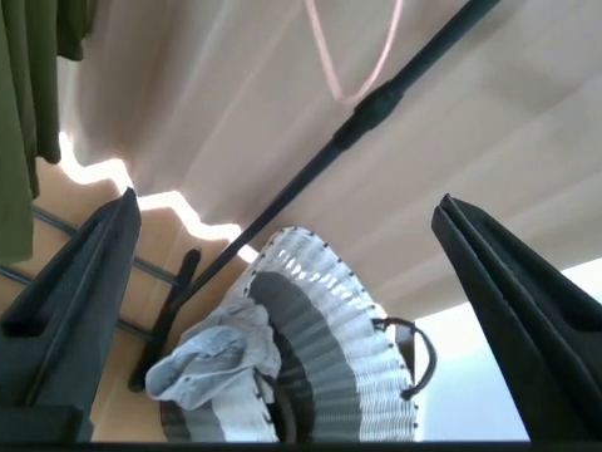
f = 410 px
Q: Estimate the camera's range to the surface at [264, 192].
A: 0.967 meters
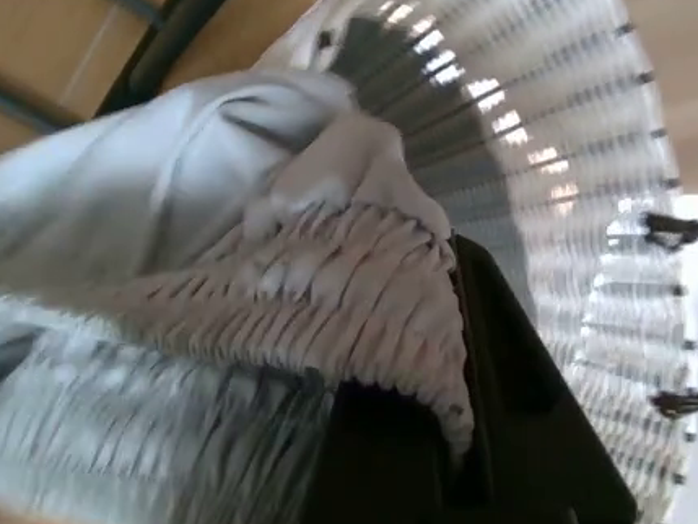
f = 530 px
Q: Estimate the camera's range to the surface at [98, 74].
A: 0.530 meters
